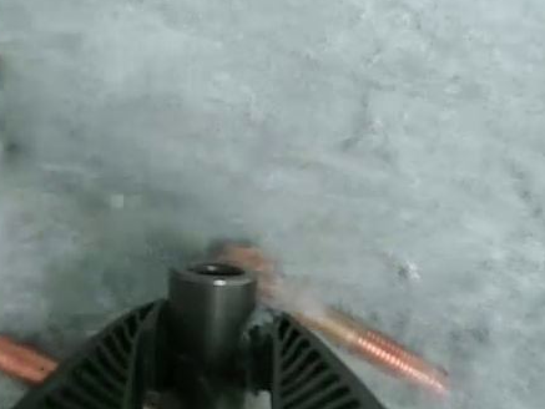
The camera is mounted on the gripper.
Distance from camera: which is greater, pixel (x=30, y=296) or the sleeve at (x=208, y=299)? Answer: pixel (x=30, y=296)
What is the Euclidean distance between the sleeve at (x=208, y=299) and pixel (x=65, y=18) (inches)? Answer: 6 in
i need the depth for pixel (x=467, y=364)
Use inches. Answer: 6 in
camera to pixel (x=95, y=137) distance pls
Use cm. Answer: 20 cm
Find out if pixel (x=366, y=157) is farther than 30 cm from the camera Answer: no
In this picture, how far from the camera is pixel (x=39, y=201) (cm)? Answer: 18 cm
